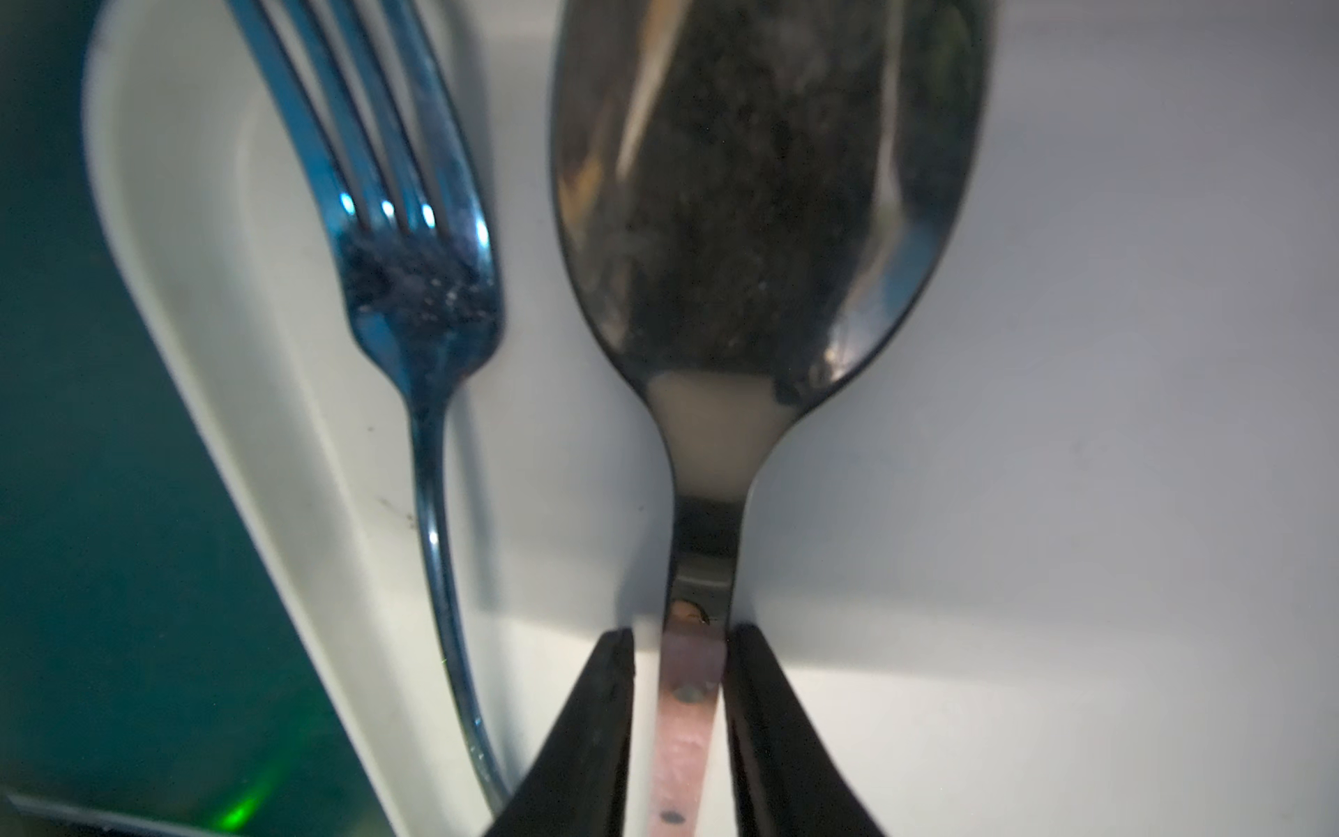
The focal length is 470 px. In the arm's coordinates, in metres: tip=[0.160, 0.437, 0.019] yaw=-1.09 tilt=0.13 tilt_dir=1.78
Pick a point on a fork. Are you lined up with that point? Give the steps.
Fork: at (406, 234)
Going straight down, the gripper lands at: (690, 680)
Offset right in the picture: about -0.041 m
Offset up in the picture: about 0.079 m
Picture right, in the arm's axes = (cos(yaw), sin(yaw)) = (cos(-1.09), sin(-1.09)) = (0.462, -0.887)
Picture up, in the arm's axes = (-sin(yaw), cos(yaw)) = (0.887, 0.462)
Move = offset right * picture right + offset up * picture up = -0.041 * (0.462, -0.887) + 0.079 * (0.887, 0.462) = (0.051, 0.073) m
Target = tip + move = (0.160, 0.437) + (0.051, 0.073) = (0.211, 0.510) m
Distance to move = sqrt(0.051^2 + 0.073^2) = 0.089 m
Lined up (within 0.02 m)? 0.089 >= 0.02, so no
